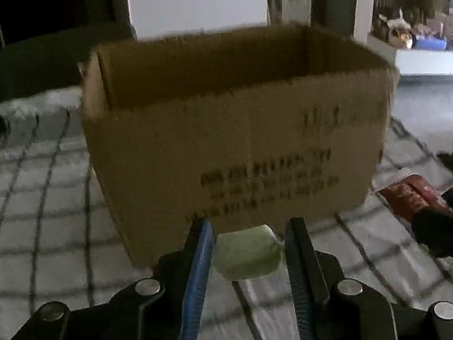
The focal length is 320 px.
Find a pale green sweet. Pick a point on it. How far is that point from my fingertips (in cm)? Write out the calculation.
Where the fingertips would meet: pixel (247, 229), depth ≈ 13.1 cm
Pale green sweet: pixel (245, 251), depth ≈ 11.9 cm
Ahead = object depth - fingertip depth = 11.9 - 13.1 = -1.2 cm
Right of the fingertips ≈ 0.0 cm
Down from the fingertips ≈ 0.6 cm
Straight-line distance = √(ahead² + right² + down²) = √((-1.2)² + 0.0² + 0.6²) = 1.3 cm
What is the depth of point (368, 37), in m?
2.297
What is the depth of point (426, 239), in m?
0.129
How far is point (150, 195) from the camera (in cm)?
20.6
